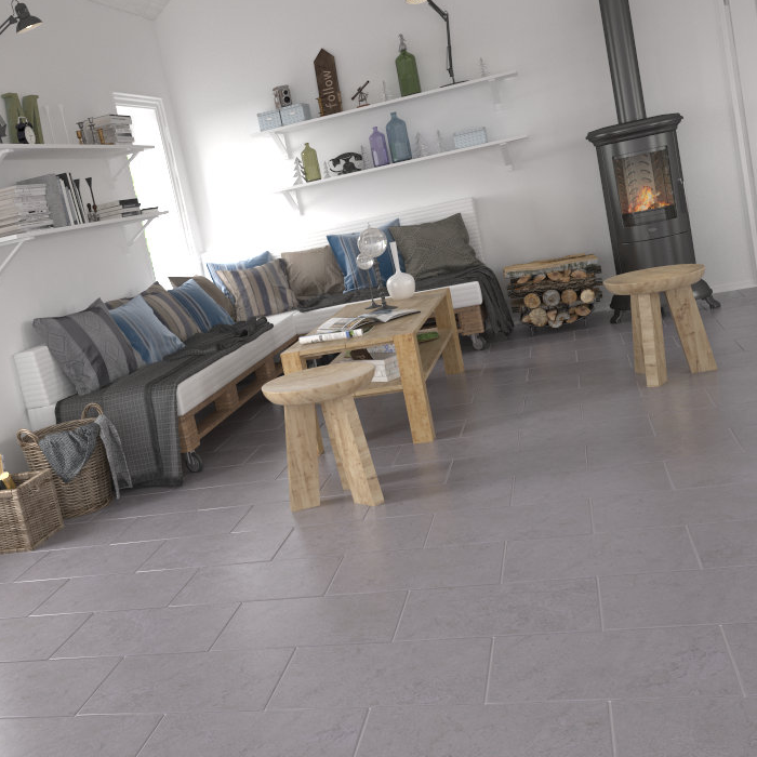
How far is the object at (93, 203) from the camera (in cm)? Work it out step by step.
Edge pixels: (88, 177), (96, 220)
True size ≈ 24.8 cm
Apparent size = √((96 − 88)² + (220 − 177)²) = 44 px
Focal length ≈ 960 px
Distance = focal length × true size ÷ apparent size = 960 × 24.8 ÷ 44 = 541.1 cm
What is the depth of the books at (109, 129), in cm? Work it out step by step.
Edge pixels: (92, 129), (131, 129)
True size ≈ 23.2 cm
Apparent size = 131 − 92 = 39 px
Distance = focal length × true size ÷ apparent size = 960 × 23.2 ÷ 39 = 571.1 cm
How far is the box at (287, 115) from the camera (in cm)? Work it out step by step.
Edge pixels: (258, 122), (310, 110)
True size ≈ 37.5 cm
Apparent size = √((310 − 258)² + (122 − 110)²) = 53 px
Distance = focal length × true size ÷ apparent size = 960 × 37.5 ÷ 53 = 679.2 cm
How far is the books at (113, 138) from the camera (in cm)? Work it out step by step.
Edge pixels: (88, 141), (133, 141)
True size ≈ 27.2 cm
Apparent size = 133 − 88 = 45 px
Distance = focal length × true size ÷ apparent size = 960 × 27.2 ÷ 45 = 580.3 cm
